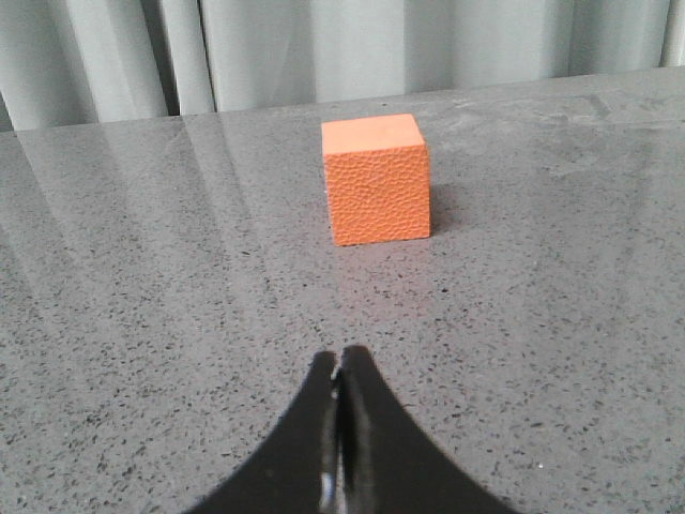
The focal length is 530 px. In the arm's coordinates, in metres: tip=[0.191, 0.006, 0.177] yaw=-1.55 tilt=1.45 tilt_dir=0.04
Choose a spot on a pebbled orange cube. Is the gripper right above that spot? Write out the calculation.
Pebbled orange cube: pixel (376, 178)
Going straight down, the gripper lands: below the image
Offset right in the image: about 0.014 m
Offset up in the image: about 0.194 m
Image right, in the arm's axes = (cos(yaw), sin(yaw)) = (cos(-1.55), sin(-1.55)) = (0.021, -1.000)
Image up, in the arm's axes = (-sin(yaw), cos(yaw)) = (1.000, 0.021)
Move = offset right * image right + offset up * image up = 0.014 * (0.021, -1.000) + 0.194 * (1.000, 0.021) = (0.194, -0.010) m
Goal = tip + move = (0.191, 0.006) + (0.194, -0.010) = (0.385, -0.004) m
Distance to move = sqrt(0.194^2 + (-0.010)^2) = 0.194 m
Lined up (within 0.02 m)? 0.194 >= 0.02, so no
